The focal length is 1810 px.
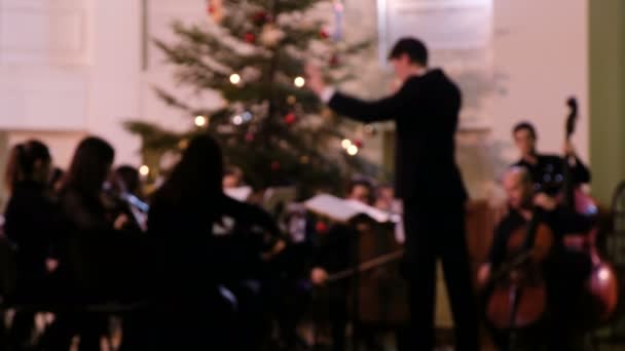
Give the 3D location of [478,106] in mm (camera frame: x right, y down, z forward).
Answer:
(1216, -508, 13291)

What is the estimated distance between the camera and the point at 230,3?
40.5 feet

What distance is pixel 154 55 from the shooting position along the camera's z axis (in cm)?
1468

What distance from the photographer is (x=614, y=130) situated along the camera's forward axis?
36.6 feet

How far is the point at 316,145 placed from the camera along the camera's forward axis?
1245 cm

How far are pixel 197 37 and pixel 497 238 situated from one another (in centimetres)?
340

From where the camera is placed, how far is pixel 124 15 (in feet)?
47.9

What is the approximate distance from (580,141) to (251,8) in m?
2.41

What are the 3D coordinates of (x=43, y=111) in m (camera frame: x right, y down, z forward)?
(-2.18, -0.52, 14.75)

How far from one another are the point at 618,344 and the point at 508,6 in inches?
126

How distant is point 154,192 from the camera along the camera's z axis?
6862mm

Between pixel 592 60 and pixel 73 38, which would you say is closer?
pixel 592 60

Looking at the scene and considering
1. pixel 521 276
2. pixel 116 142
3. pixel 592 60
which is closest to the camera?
pixel 521 276

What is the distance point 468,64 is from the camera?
13418mm

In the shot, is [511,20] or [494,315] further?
[511,20]

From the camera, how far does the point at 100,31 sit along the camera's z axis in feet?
48.1

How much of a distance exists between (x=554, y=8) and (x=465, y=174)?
1.46 m

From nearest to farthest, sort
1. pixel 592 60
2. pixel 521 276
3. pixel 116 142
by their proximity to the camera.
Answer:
pixel 521 276, pixel 592 60, pixel 116 142

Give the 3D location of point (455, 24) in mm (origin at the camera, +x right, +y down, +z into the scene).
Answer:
(1072, -1133, 13559)

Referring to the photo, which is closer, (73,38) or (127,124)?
(127,124)

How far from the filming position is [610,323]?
9.45 metres

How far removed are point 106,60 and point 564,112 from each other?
13.0ft

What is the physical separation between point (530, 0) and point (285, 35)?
1.99 m
